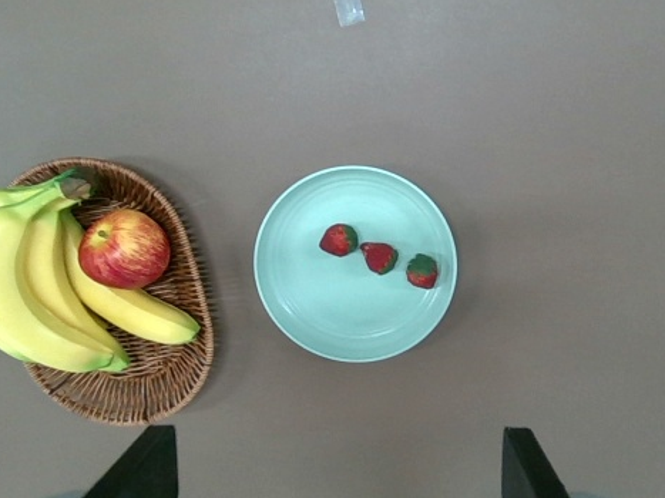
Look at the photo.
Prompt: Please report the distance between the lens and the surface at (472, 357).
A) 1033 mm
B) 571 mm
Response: B) 571 mm

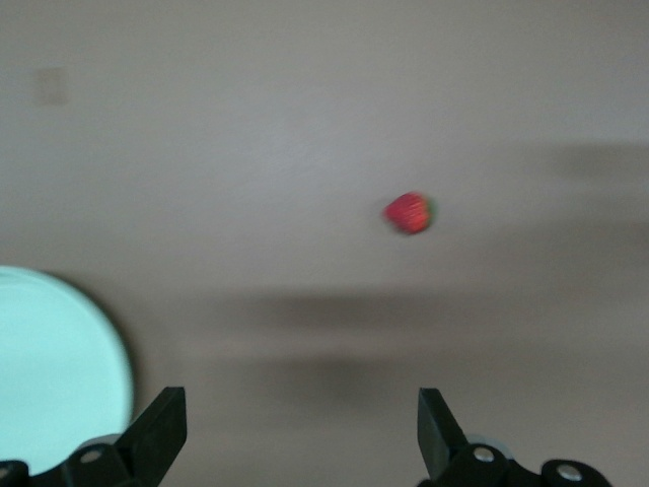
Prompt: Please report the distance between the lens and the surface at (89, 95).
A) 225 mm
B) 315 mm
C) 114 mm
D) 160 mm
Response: B) 315 mm

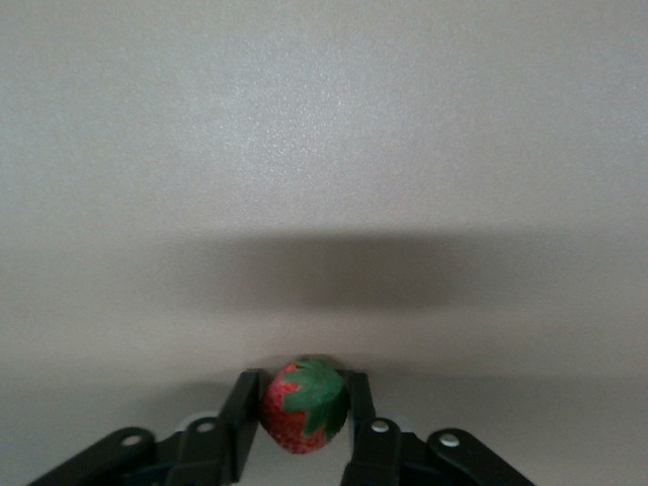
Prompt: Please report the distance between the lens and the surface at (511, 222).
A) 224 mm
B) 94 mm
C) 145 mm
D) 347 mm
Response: C) 145 mm

